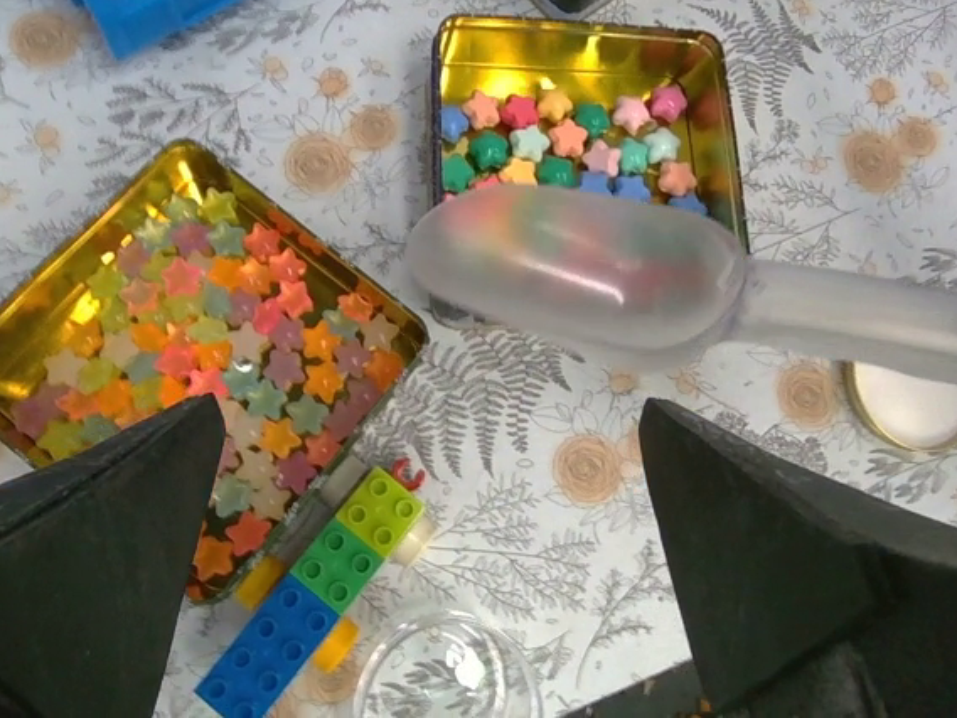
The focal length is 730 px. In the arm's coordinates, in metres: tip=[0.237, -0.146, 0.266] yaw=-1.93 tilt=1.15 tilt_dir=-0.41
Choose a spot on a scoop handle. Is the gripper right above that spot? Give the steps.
Scoop handle: at (954, 337)
Spot straight below the gripper: (377, 475)
Offset right in the picture ≈ 0.157 m
Offset up in the picture ≈ 0.030 m
Picture right, in the arm's axes = (cos(yaw), sin(yaw)) = (cos(-1.93), sin(-1.93)) = (-0.352, -0.936)
Picture up, in the arm's axes = (-sin(yaw), cos(yaw)) = (0.936, -0.352)
Move = offset right · picture right + offset up · picture up = 0.157 · (-0.352, -0.936) + 0.030 · (0.936, -0.352) = (-0.027, -0.158) m
Goal = tip + move = (0.237, -0.146) + (-0.027, -0.158) = (0.210, -0.304) m
Length of the move = √((-0.027)² + (-0.158)²) = 0.160 m
Lined up (within 0.02 m)? 0.160 ≥ 0.02, so no
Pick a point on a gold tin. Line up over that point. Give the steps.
Gold tin: at (41, 322)
Spot straight below the gripper: (377, 475)
Offset right in the picture ≈ -0.175 m
Offset up in the picture ≈ 0.077 m
Picture right, in the arm's axes = (cos(yaw), sin(yaw)) = (cos(-1.93), sin(-1.93)) = (-0.352, -0.936)
Picture up, in the arm's axes = (-sin(yaw), cos(yaw)) = (0.936, -0.352)
Move = offset right · picture right + offset up · picture up = -0.175 · (-0.352, -0.936) + 0.077 · (0.936, -0.352) = (0.134, 0.137) m
Goal = tip + move = (0.237, -0.146) + (0.134, 0.137) = (0.371, -0.009) m
Length of the move = √(0.134² + 0.137²) = 0.192 m
Lined up to begin with (within 0.02 m)? 0.192 ≥ 0.02, so no
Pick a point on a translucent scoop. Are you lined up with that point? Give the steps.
Translucent scoop: at (617, 275)
Spot straight below the gripper: (377, 475)
Offset right in the picture ≈ 0.068 m
Offset up in the picture ≈ 0.054 m
Picture right, in the arm's axes = (cos(yaw), sin(yaw)) = (cos(-1.93), sin(-1.93)) = (-0.352, -0.936)
Picture up, in the arm's axes = (-sin(yaw), cos(yaw)) = (0.936, -0.352)
Move = offset right · picture right + offset up · picture up = 0.068 · (-0.352, -0.936) + 0.054 · (0.936, -0.352) = (0.027, -0.083) m
Goal = tip + move = (0.237, -0.146) + (0.027, -0.083) = (0.264, -0.229) m
Length of the move = √(0.027² + (-0.083)²) = 0.087 m
Lined up (within 0.02 m)? 0.087 ≥ 0.02, so no
